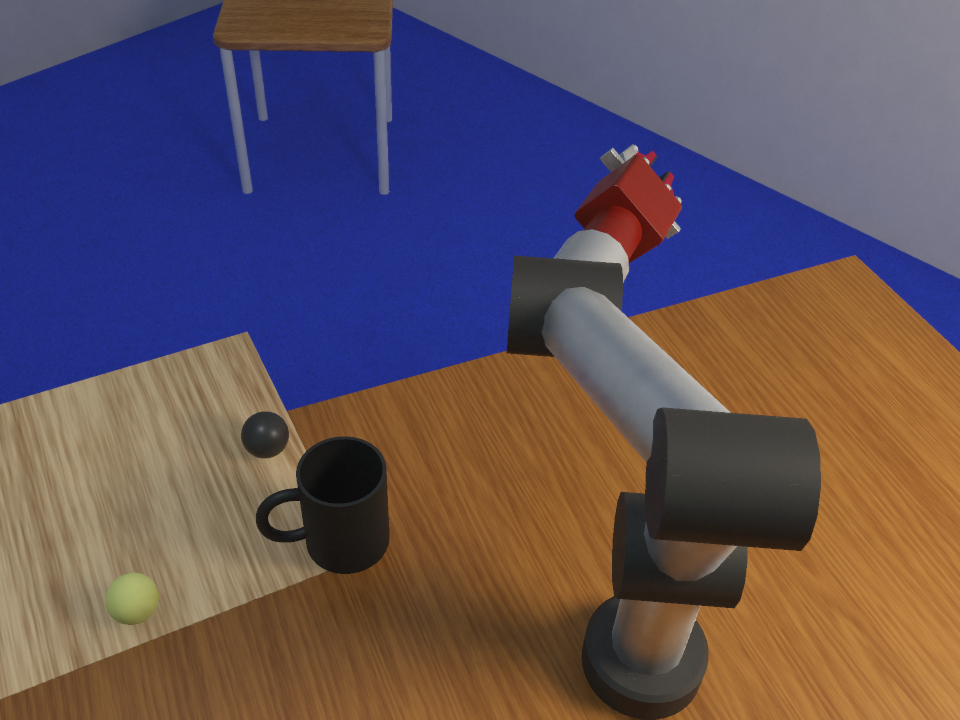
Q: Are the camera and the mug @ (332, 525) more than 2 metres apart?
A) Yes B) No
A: B
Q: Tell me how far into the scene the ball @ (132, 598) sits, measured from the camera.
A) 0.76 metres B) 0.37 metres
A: A
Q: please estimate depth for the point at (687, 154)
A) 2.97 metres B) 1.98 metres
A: A
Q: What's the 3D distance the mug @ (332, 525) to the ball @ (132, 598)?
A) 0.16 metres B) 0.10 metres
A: A
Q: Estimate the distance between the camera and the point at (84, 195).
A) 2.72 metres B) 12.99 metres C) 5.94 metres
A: A
